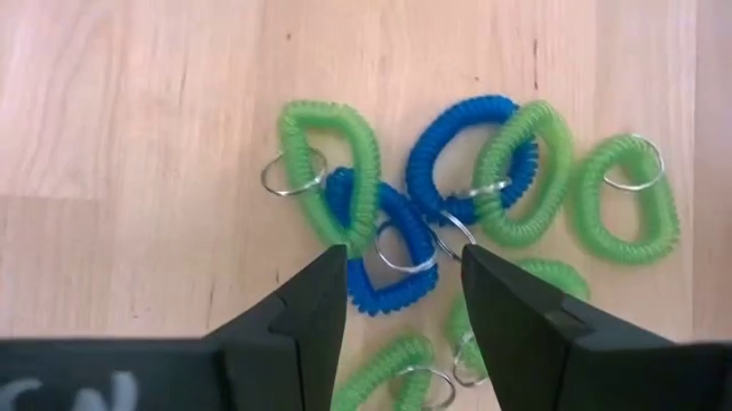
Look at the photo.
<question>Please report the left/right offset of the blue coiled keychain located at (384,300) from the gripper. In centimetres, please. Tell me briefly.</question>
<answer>From here, 0.4 cm to the left.</answer>
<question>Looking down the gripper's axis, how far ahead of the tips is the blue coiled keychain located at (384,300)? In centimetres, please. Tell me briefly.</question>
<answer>The blue coiled keychain located at (384,300): 2.0 cm.</answer>
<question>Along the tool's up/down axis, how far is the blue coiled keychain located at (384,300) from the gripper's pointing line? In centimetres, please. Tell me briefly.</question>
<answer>Roughly 2.4 cm down.</answer>
